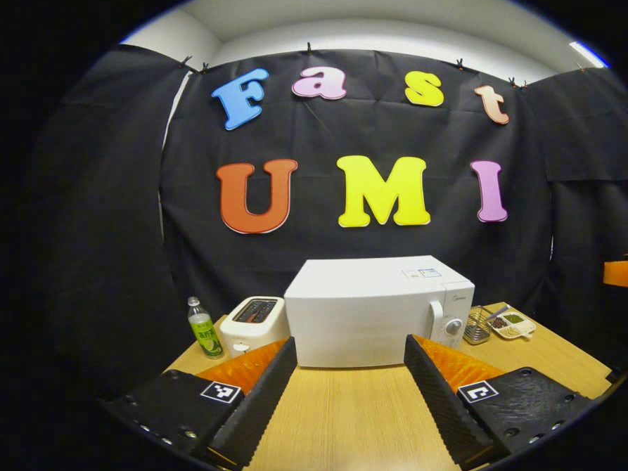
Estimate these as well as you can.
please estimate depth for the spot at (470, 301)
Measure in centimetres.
It's 36.6 centimetres away.

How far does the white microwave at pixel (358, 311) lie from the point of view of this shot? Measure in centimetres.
Its depth is about 39.4 centimetres.

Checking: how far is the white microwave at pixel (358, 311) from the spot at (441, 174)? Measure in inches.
The distance is about 26.7 inches.

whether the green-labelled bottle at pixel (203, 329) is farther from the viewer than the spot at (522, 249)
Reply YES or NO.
NO

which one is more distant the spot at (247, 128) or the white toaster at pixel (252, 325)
The spot at (247, 128) is further.

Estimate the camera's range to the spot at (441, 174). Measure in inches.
I'd estimate 28.7 inches.

